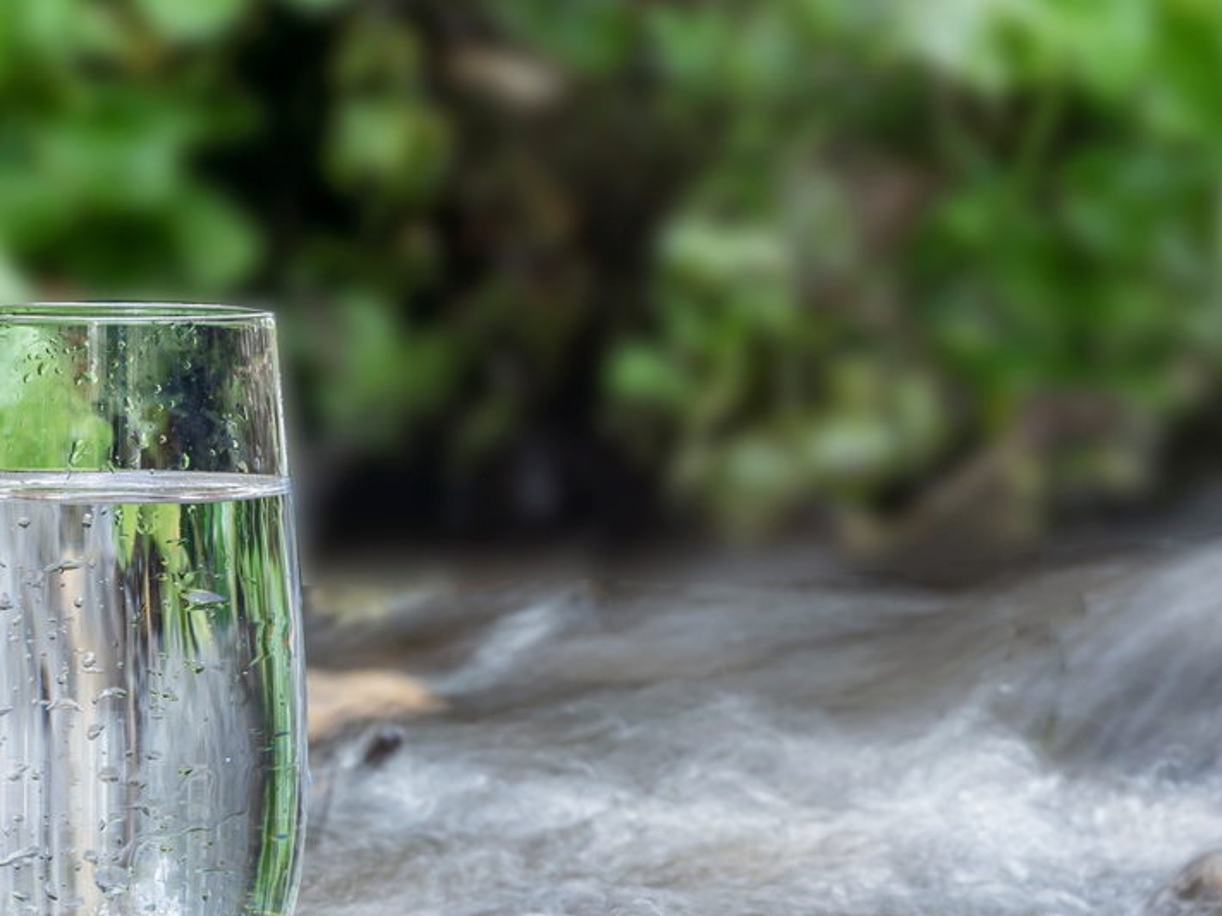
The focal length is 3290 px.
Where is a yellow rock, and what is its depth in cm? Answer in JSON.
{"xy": [363, 698], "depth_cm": 86.9}
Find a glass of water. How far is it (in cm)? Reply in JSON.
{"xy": [110, 671], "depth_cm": 63.6}
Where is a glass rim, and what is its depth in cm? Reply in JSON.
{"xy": [110, 313], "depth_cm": 65.9}
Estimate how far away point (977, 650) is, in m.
0.864
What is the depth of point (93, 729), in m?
0.635
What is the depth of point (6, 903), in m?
0.636
